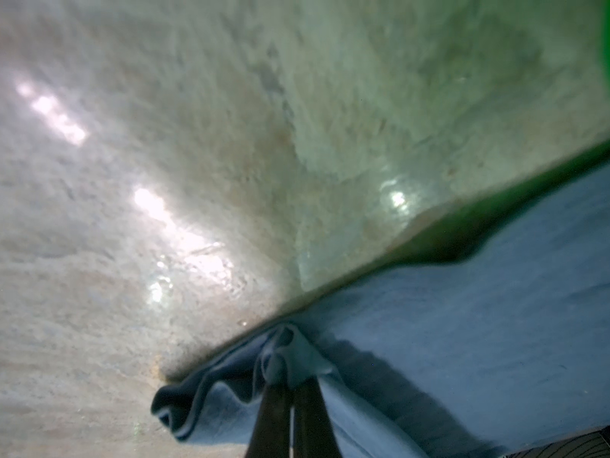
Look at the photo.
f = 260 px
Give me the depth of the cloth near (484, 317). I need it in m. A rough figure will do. Approximately 0.11 metres.
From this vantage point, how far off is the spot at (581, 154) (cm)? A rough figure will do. Approximately 7 centimetres.
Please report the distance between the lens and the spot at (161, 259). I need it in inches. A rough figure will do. Approximately 3 inches.
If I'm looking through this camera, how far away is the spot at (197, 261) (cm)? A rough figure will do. Approximately 7 centimetres.
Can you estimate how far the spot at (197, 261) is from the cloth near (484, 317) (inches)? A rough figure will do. Approximately 4 inches.
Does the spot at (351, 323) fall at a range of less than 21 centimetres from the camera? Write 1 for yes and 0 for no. 1
